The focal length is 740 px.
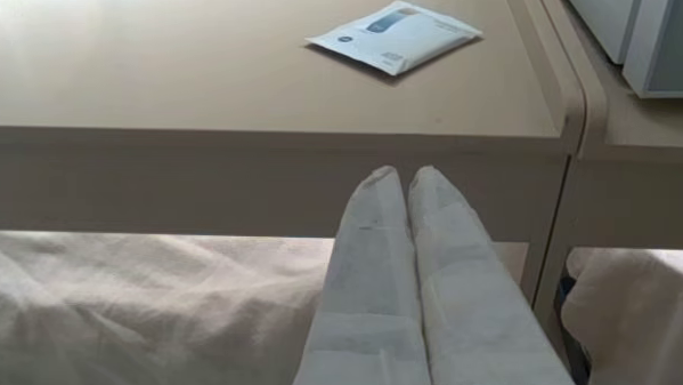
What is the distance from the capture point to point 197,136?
533 mm

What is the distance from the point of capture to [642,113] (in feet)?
1.84

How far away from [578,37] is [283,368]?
1.510ft

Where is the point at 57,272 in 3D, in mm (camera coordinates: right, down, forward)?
(-335, 94, 867)

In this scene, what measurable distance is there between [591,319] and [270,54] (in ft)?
1.72

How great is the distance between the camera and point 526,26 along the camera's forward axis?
647 millimetres

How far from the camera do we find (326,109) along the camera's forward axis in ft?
1.82

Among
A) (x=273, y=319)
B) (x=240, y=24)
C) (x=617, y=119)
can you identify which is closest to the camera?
(x=617, y=119)

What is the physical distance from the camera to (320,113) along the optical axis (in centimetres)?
55.2

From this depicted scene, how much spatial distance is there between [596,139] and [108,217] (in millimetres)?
371

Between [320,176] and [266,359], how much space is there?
341 mm

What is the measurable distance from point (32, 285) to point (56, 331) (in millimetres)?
66

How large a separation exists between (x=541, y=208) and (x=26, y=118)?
0.39 meters

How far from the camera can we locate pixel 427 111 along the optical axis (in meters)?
0.55

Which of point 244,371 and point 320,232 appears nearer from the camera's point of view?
point 320,232

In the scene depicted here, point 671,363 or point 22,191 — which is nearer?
point 22,191

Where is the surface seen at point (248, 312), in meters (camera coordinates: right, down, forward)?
(-0.105, 0.133, 0.820)

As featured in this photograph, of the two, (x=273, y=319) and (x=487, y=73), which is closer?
(x=487, y=73)

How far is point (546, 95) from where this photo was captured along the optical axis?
566mm

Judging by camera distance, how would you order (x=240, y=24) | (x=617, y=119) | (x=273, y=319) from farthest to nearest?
(x=273, y=319)
(x=240, y=24)
(x=617, y=119)

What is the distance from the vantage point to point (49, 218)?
582 millimetres

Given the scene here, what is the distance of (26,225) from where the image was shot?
59.2 centimetres

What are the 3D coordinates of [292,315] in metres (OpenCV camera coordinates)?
(-0.055, 0.136, 0.810)
